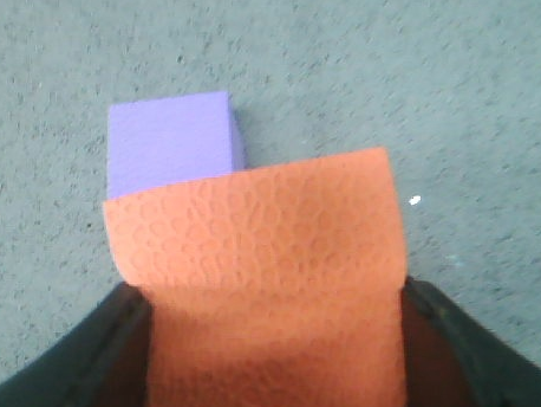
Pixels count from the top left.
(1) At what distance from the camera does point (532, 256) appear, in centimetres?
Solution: 30.3
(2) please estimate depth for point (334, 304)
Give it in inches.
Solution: 4.5
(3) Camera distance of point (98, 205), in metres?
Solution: 0.334
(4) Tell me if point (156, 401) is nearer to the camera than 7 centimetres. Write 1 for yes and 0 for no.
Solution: 0
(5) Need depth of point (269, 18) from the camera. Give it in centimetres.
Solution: 36.4
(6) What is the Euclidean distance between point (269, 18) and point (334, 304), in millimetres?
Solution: 286
